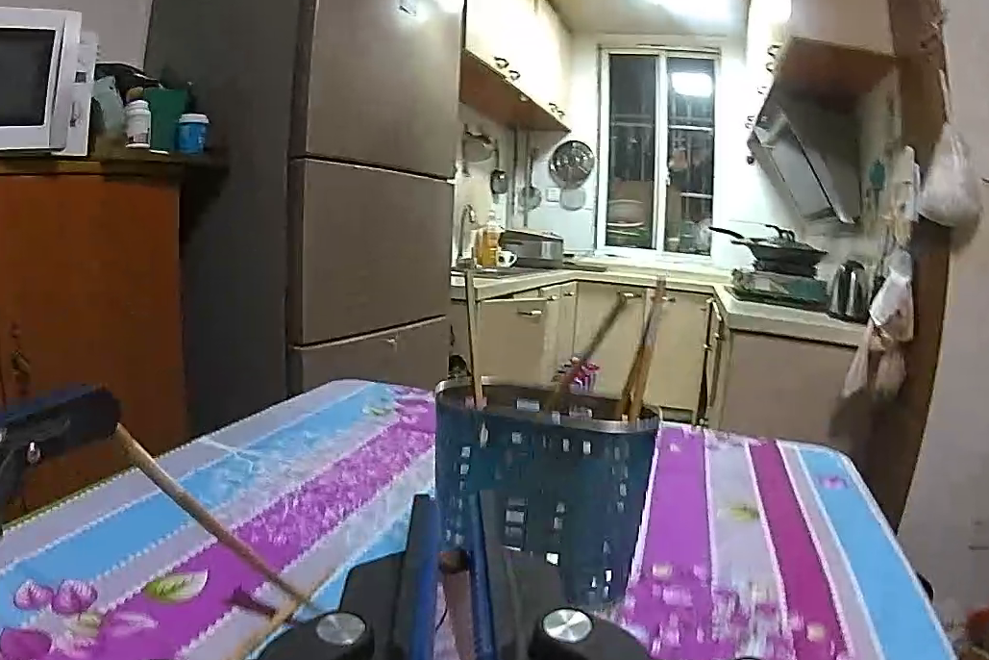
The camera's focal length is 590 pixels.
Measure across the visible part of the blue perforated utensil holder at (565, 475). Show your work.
Real size ≈ 14.2 cm
Opposite edges: (436, 474), (643, 509)
Size in pixels = √((643 - 436)² + (509 - 474)²) = 210 px
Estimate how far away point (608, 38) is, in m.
3.267
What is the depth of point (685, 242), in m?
3.468
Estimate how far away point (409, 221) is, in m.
1.303
